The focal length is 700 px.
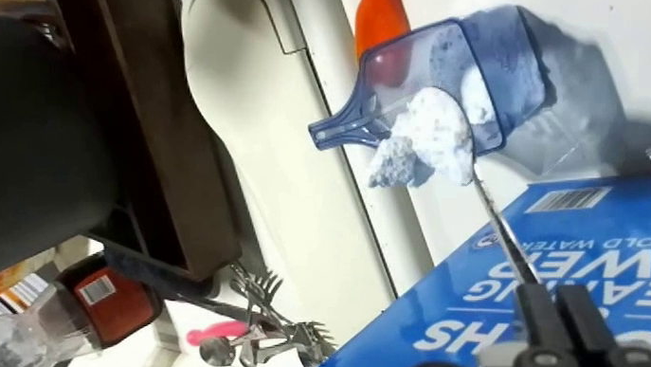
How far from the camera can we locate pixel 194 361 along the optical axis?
82.6 cm

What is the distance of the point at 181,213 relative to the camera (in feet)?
1.94

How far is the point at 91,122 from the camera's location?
1.899 feet

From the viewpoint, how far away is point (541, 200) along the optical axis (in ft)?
1.18

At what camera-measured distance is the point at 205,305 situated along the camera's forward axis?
74.0 centimetres

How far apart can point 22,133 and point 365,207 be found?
250mm

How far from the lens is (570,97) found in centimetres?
35.6

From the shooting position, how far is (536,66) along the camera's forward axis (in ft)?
1.16

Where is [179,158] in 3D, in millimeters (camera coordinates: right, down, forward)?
(-114, -18, 584)

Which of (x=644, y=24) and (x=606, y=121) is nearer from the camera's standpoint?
(x=644, y=24)

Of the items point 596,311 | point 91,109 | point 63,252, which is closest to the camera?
point 596,311

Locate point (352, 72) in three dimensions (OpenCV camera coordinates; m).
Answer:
(0.019, -0.071, 0.456)

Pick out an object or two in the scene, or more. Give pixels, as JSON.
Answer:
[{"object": "spoon", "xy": [505, 231]}]

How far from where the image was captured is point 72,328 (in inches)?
31.39

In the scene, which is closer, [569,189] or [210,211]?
[569,189]

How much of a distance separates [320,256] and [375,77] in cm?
23.5

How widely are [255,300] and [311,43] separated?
289 millimetres

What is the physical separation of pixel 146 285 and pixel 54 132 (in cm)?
29.5
